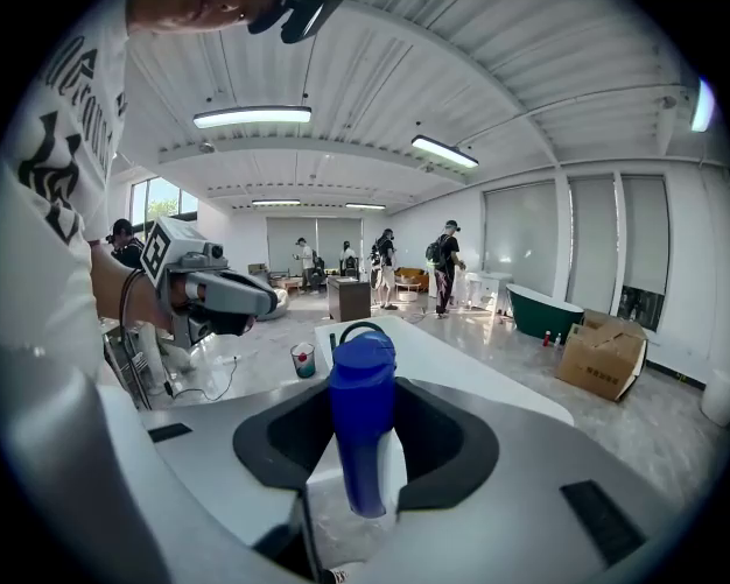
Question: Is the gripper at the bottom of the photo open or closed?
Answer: It looks closed around something.

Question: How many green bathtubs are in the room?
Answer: Just one.

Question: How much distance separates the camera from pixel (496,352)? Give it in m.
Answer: 1.85

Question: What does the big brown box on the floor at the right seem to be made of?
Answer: Cardboard.

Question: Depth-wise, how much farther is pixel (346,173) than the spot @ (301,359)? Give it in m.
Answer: 1.70

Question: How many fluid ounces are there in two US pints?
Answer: There are 32 US fluid ounces in two US pints.

